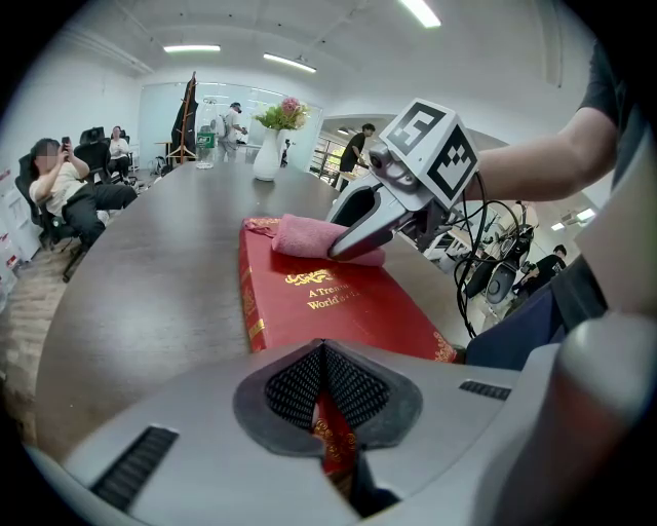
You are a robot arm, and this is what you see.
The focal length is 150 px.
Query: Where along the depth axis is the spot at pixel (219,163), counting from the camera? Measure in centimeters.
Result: Roughly 67.7cm.
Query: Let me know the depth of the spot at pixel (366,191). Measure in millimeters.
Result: Its depth is about 180mm.
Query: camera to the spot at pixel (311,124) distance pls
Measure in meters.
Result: It's about 3.940m away.
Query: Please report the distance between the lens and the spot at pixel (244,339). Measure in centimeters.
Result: The camera is 13.1cm from the spot at pixel (244,339).
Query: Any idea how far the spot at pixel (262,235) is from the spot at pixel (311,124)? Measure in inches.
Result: Roughly 226.5in in a straight line.
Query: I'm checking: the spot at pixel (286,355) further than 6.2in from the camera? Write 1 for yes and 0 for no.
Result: 0
